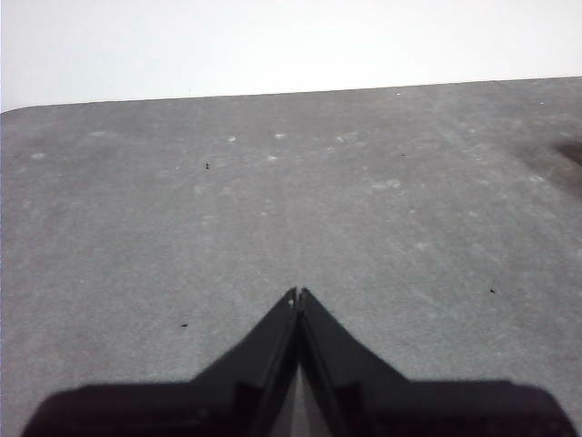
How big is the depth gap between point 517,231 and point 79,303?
Something like 6.6 centimetres.

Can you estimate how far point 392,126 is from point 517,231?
Best guess: 26.4 centimetres.

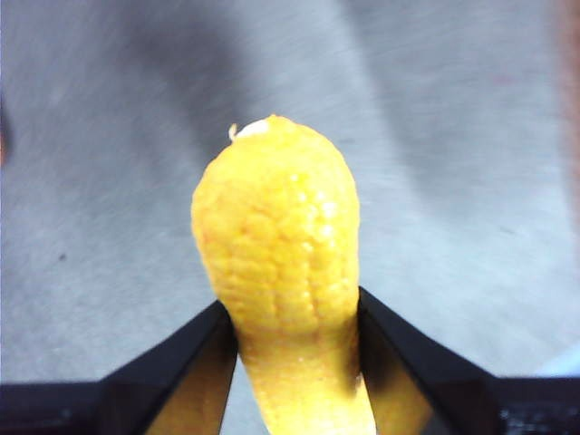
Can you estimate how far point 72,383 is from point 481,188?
Best guess: 34.2 centimetres.

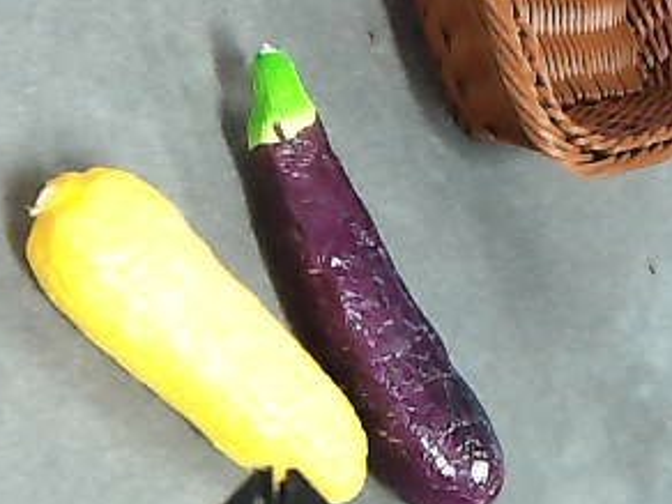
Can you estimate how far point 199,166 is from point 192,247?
Best guess: 6.1 centimetres.

